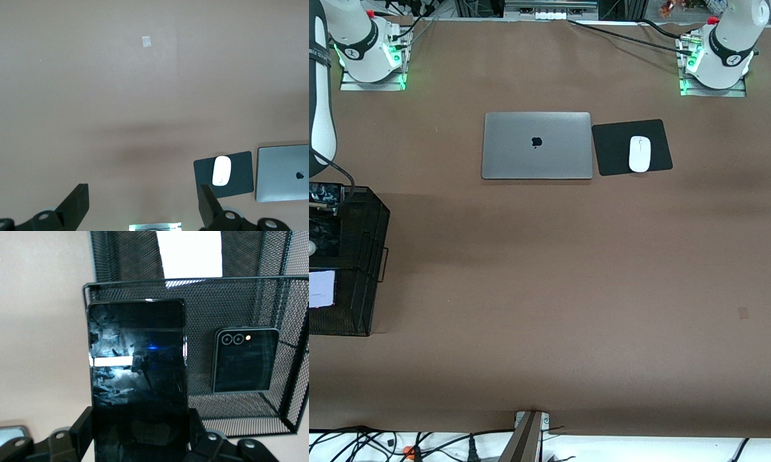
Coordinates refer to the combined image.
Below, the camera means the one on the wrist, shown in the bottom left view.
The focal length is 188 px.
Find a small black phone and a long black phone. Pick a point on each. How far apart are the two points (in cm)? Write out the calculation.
Small black phone: at (245, 360), depth ≈ 22.1 cm
Long black phone: at (137, 376), depth ≈ 13.6 cm
Gap across the image ≈ 12.1 cm
Depth gap = 22.1 - 13.6 = 8.5 cm
Distance = √(gap across the image² + depth gap²) = √(12.1² + 8.5²) = 14.8 cm
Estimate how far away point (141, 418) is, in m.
0.139
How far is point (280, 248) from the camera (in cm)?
28.7
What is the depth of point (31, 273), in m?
0.307
